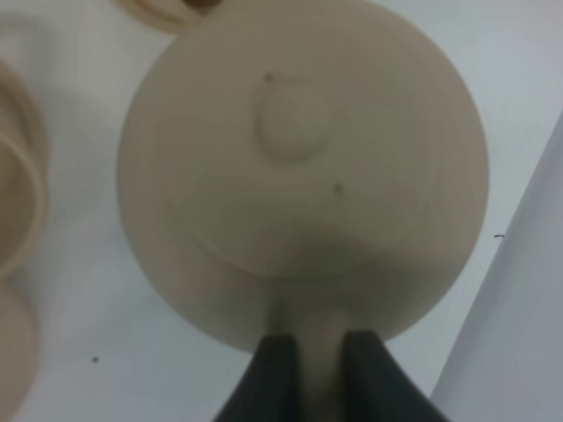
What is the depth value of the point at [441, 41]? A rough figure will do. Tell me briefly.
Looks like 11 inches.
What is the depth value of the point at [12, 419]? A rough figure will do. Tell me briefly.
Looks like 10 inches.
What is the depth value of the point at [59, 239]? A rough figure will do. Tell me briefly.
Looks like 9 inches.
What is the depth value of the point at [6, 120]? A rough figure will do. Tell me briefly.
Looks like 7 inches.
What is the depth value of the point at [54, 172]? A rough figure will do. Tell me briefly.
Looks like 8 inches.
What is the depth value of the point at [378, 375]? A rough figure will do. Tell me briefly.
Looks like 4 inches.
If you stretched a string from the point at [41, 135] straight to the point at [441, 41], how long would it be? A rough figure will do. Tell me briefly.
approx 7 inches
